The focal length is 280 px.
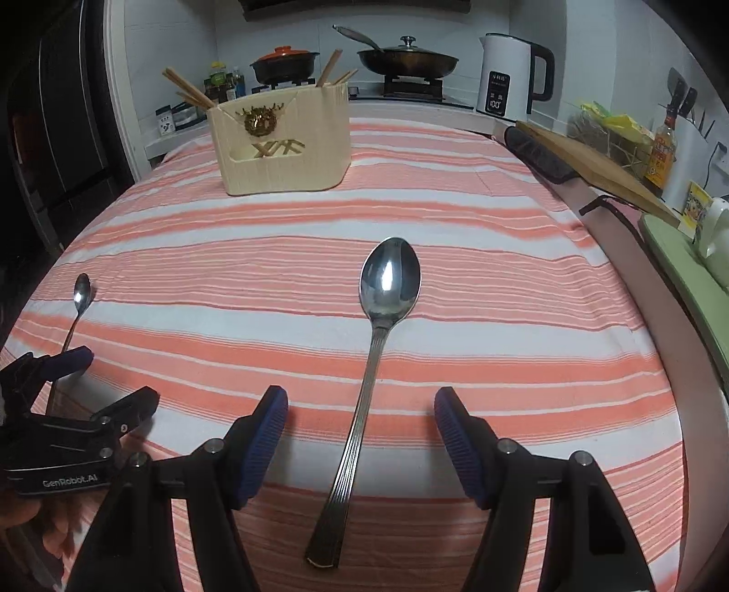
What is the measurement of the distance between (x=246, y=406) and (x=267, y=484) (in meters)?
0.045

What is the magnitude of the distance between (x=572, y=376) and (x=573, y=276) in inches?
4.24

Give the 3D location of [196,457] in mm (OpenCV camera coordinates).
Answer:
(-50, 44, 67)

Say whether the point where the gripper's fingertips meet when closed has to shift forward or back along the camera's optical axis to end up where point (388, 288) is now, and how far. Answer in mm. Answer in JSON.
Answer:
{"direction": "forward", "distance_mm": 43}

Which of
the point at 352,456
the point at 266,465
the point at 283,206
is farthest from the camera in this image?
the point at 283,206

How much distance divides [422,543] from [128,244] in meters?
0.423

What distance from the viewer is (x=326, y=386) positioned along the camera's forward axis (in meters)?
0.148

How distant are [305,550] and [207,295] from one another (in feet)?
0.607

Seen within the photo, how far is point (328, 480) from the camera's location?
115 millimetres

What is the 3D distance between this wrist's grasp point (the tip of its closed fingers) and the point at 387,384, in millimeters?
23

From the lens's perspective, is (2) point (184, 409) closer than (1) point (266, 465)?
No

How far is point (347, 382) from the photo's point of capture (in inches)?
5.88

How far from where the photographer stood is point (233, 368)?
0.508 ft

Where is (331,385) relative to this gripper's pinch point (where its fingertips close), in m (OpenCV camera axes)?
(-0.016, 0.002, 0.019)

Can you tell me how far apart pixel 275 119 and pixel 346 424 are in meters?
0.294

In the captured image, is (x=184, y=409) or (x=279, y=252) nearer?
(x=184, y=409)

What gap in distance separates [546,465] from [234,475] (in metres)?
0.097

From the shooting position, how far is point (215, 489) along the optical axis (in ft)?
0.185

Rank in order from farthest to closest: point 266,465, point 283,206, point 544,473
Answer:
point 283,206 → point 266,465 → point 544,473

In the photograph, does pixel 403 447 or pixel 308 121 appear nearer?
pixel 403 447

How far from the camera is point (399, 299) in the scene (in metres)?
0.172

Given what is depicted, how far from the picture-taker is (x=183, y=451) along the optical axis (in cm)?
11.9

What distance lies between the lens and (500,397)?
138 millimetres

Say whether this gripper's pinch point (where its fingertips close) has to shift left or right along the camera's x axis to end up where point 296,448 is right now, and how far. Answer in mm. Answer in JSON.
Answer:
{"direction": "left", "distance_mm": 32}

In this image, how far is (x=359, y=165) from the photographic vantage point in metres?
0.352

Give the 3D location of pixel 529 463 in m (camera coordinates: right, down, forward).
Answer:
(0.051, 0.045, 0.064)

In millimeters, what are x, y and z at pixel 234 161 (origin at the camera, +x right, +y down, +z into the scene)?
(-151, -186, 277)
